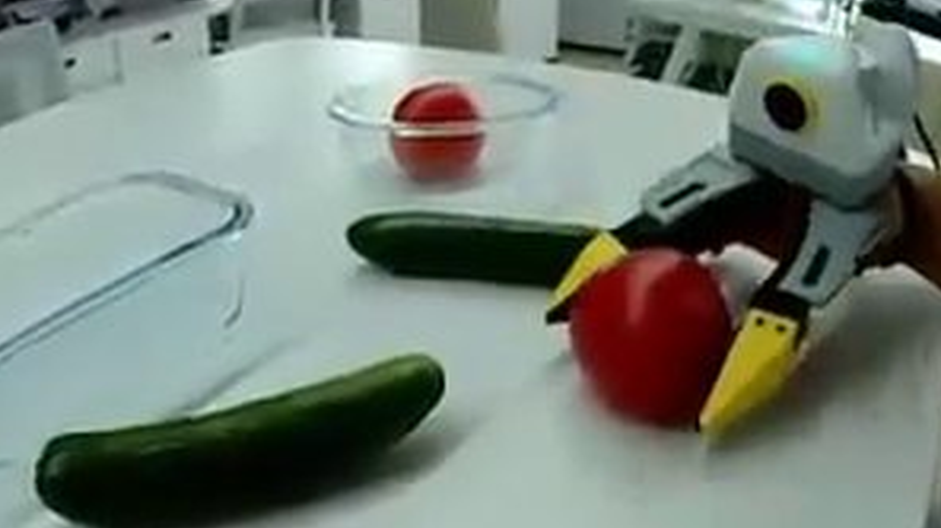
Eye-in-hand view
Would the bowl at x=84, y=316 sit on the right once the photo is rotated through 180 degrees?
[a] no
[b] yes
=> [b] yes
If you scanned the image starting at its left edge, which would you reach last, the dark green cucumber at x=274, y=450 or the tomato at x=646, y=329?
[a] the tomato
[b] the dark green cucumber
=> [a] the tomato
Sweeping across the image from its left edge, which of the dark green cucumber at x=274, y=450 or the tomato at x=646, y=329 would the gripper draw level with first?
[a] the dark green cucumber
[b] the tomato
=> [a] the dark green cucumber
